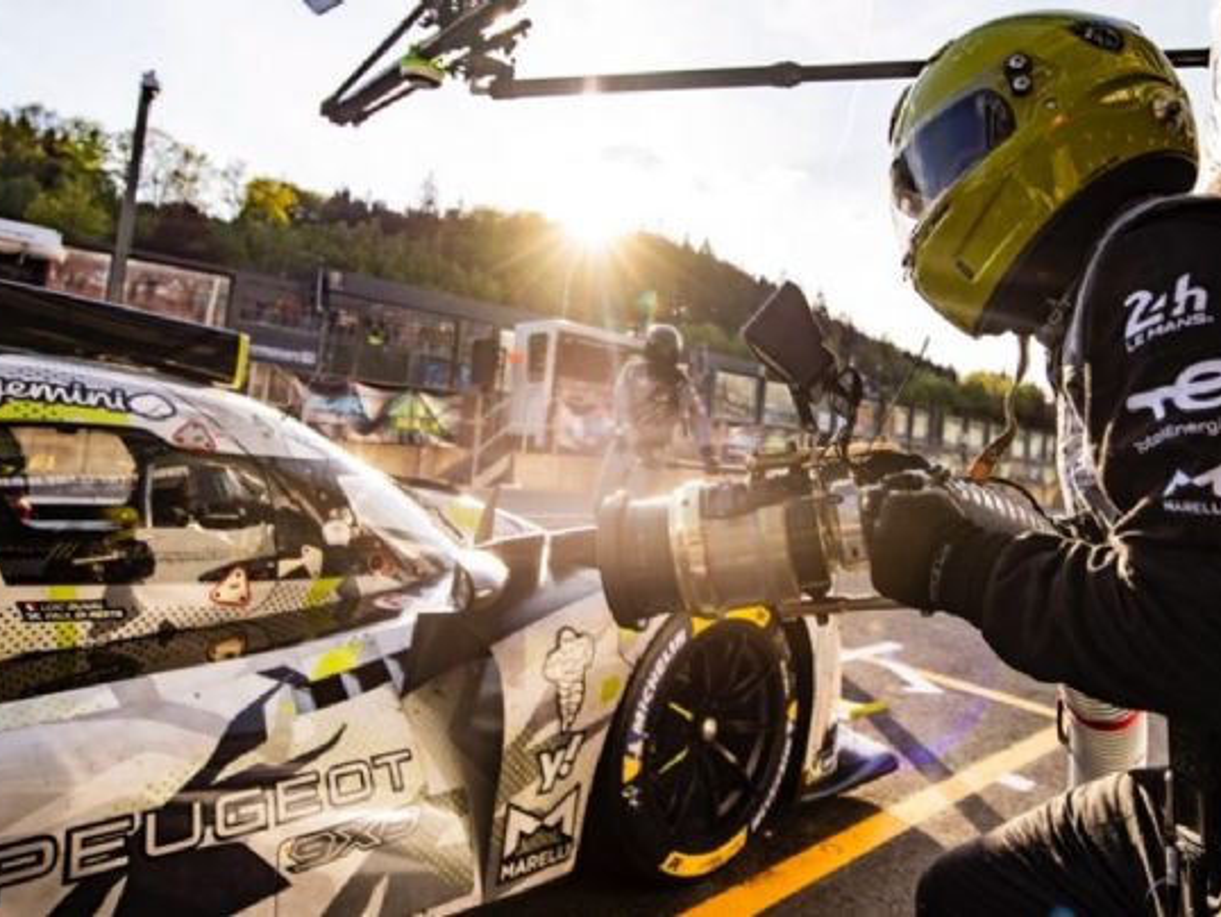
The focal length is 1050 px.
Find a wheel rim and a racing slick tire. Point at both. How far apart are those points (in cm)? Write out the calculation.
Wheel rim: at (716, 736), depth ≈ 243.7 cm
Racing slick tire: at (697, 745), depth ≈ 240.9 cm
Difference in the image plane ≈ 4.4 cm
Depth difference = 243.7 - 240.9 = 2.8 cm
Straight-line distance = sqrt(difference in the image plane^2 + depth difference^2) = sqrt(4.4^2 + 2.8^2) = 5.2 cm
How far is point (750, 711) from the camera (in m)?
2.50
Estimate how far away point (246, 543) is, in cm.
206.9
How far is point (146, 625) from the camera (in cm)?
182.9
